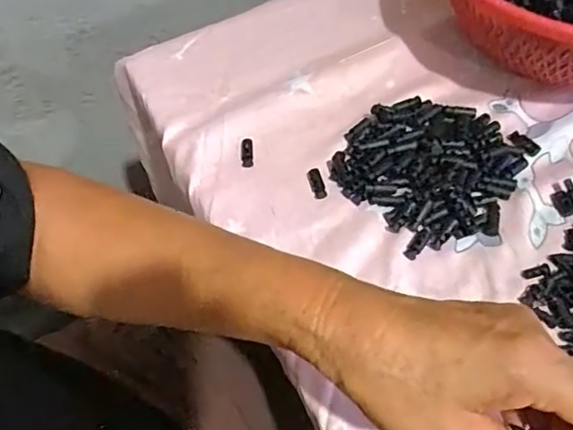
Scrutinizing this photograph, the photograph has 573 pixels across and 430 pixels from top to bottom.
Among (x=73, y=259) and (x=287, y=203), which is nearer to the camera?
(x=73, y=259)

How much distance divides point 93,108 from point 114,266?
0.643m

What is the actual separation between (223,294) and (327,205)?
170 millimetres

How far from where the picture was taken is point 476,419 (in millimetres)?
224

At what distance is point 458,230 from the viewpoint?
38.7 centimetres

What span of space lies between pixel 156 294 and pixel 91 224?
52mm

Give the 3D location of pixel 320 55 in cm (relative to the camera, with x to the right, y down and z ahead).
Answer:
(3.2, -14.8, 50.1)

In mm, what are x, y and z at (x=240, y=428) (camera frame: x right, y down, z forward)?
(-38, 180, 454)

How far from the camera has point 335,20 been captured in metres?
0.530

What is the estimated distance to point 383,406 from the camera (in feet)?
0.734

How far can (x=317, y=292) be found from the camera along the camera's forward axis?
9.62 inches

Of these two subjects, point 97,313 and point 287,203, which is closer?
point 97,313

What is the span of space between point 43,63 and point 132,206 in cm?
58.6

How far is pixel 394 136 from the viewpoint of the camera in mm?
424

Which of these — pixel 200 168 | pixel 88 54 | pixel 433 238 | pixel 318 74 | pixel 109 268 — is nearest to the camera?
pixel 109 268

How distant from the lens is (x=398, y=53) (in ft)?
1.589

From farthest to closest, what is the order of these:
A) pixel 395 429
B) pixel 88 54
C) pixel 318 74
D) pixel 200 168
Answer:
pixel 88 54
pixel 318 74
pixel 200 168
pixel 395 429

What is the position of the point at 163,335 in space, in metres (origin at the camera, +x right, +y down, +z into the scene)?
(-0.108, 0.105, 0.473)

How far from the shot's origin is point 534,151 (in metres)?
0.420

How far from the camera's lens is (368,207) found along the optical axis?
406mm

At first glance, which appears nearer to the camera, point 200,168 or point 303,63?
point 200,168

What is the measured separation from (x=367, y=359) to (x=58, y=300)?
0.179m

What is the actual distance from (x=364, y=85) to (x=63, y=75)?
529 millimetres
